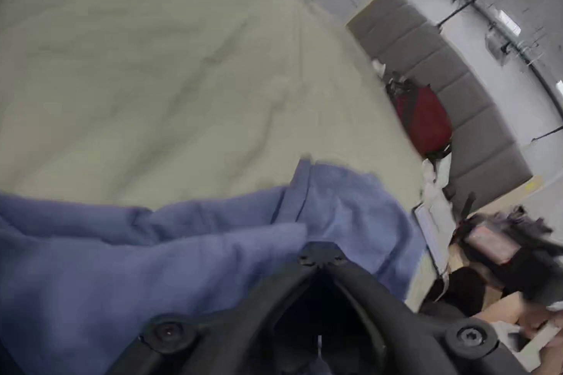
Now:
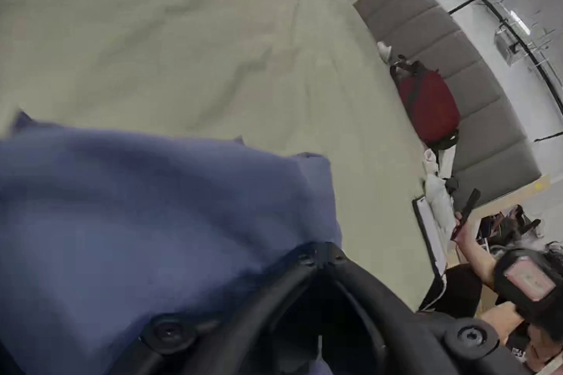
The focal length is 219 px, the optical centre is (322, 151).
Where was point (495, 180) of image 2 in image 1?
[491, 184]
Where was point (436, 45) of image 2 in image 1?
[427, 61]
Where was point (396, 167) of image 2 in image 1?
[393, 178]
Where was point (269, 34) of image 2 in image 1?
[280, 71]
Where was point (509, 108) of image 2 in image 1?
[499, 115]
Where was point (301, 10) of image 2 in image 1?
[302, 42]
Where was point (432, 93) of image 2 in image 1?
[425, 108]
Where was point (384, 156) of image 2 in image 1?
[382, 169]
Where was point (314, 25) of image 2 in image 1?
[315, 55]
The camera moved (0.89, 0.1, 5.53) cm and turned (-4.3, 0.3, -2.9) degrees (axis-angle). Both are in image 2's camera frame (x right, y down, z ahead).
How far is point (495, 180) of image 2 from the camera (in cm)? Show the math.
Same point in image 1: (491, 184)
Lens distortion: too large to triangulate
Depth ≈ 59.9 cm
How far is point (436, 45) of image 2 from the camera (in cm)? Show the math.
Same point in image 1: (427, 61)
Lens distortion: too large to triangulate
Depth ≈ 72.7 cm
